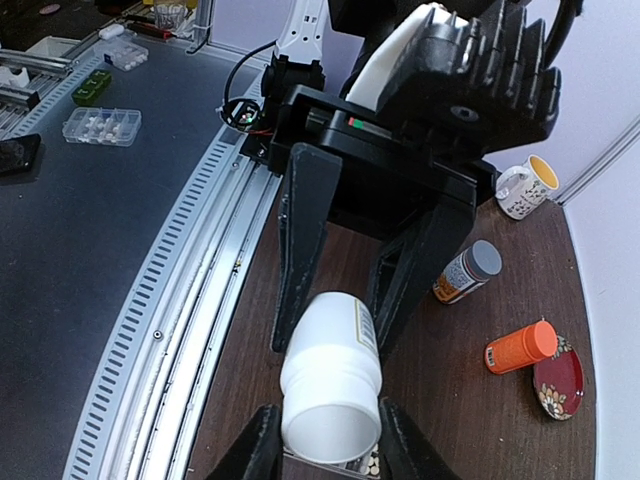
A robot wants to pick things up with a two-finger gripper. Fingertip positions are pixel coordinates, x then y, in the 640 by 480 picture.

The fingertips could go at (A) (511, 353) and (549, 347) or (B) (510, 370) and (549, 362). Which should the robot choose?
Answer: A

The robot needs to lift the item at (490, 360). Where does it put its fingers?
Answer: [[523, 321], [537, 369]]

